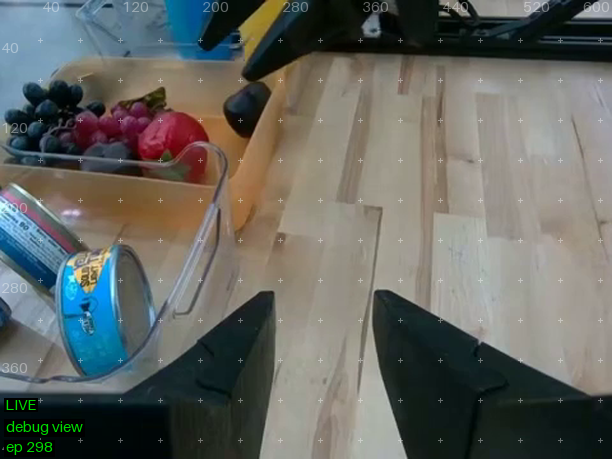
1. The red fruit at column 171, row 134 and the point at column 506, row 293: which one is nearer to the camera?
The point at column 506, row 293.
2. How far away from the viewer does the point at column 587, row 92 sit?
19 inches.
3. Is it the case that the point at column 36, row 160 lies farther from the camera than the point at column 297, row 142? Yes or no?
No.
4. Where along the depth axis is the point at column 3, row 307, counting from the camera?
11 inches.
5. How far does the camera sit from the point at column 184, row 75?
18 inches.
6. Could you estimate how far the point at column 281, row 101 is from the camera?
17 inches.
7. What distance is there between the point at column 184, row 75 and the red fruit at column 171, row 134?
5 inches.
